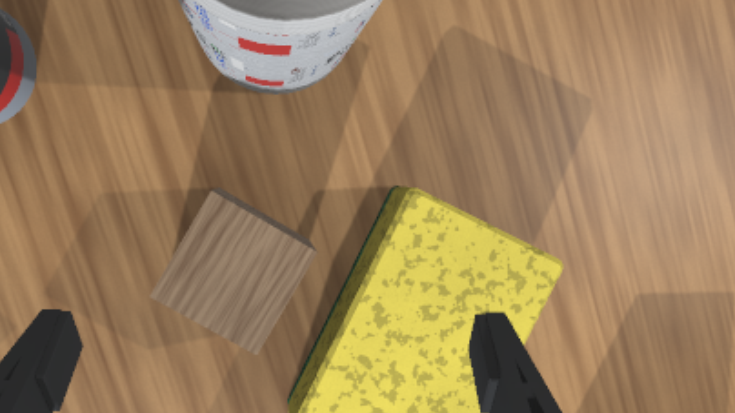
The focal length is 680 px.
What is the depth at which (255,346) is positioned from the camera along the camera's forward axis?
241mm

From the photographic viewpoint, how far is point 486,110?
294 mm

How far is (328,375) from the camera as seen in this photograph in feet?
0.827

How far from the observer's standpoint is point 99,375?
0.275m

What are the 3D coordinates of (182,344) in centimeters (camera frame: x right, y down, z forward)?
(-7.8, 5.8, 28.0)

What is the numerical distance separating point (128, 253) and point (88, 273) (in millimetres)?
18

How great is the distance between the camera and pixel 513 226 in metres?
0.299

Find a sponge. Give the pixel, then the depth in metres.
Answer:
[413, 341], 0.256 metres

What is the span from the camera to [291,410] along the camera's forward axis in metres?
0.266

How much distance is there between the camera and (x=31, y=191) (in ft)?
0.877

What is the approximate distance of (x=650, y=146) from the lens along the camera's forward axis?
0.306 metres

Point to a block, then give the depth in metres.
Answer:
(235, 270), 0.238 metres

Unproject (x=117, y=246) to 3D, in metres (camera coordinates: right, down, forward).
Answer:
(-0.103, 0.016, 0.273)
